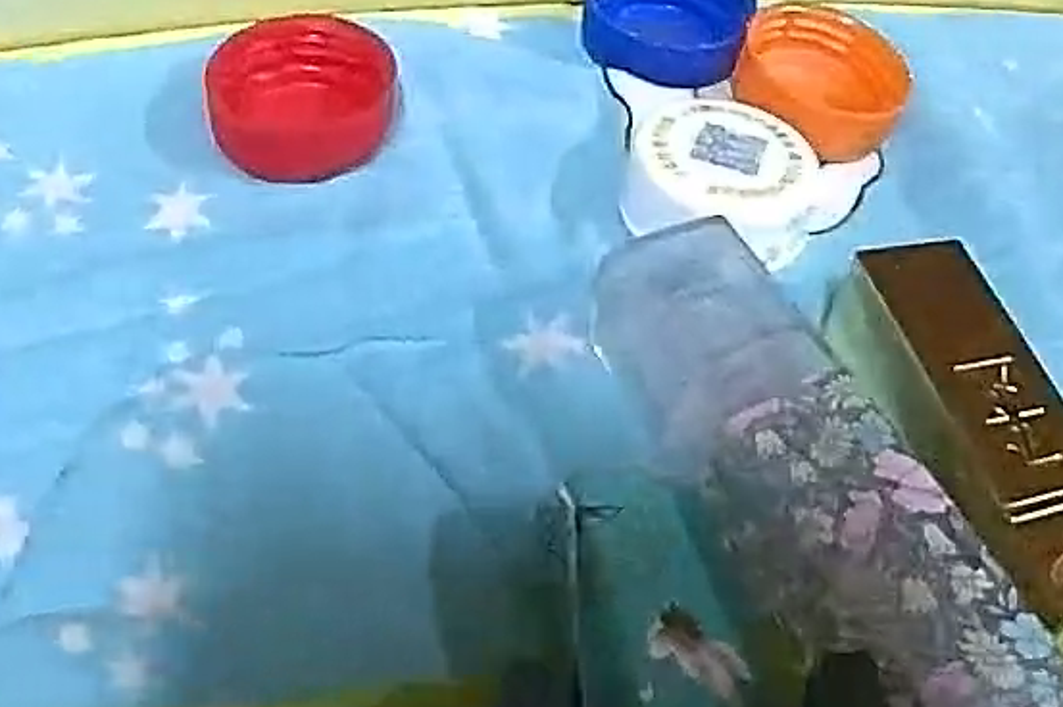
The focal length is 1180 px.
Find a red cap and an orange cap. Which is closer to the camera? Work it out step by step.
Red cap: pixel (302, 98), depth ≈ 17.2 cm
Orange cap: pixel (821, 79), depth ≈ 19.9 cm
Depths: 17.2 < 19.9
Closer to the camera: red cap
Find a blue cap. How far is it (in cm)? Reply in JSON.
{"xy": [667, 8], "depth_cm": 20.2}
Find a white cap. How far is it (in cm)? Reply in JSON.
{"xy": [721, 171], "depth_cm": 17.3}
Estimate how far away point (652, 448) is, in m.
0.149
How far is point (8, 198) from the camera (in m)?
0.156
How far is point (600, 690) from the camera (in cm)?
12.1
